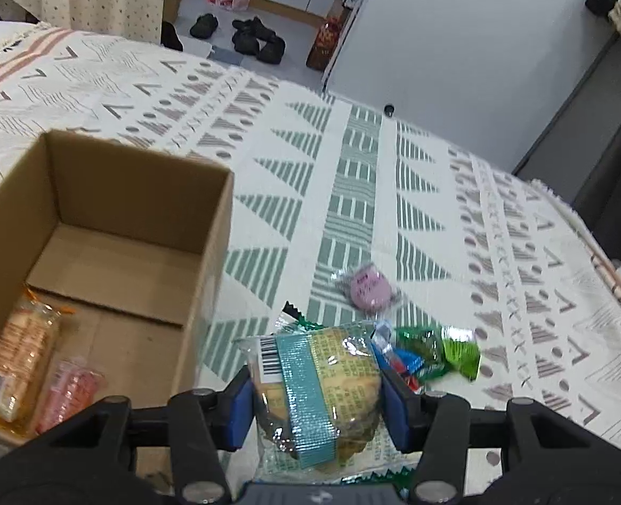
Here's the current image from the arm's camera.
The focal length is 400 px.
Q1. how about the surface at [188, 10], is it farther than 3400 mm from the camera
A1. Nope.

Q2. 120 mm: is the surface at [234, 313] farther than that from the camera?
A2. Yep.

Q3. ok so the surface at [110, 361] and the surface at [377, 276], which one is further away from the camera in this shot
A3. The surface at [377, 276].

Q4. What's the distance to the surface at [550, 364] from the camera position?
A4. 368 mm.

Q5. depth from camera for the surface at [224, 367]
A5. 263 mm.

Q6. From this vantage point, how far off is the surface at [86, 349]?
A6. 230 mm.

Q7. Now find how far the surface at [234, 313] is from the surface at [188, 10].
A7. 2235 mm.

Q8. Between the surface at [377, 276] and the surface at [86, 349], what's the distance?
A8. 243 mm.

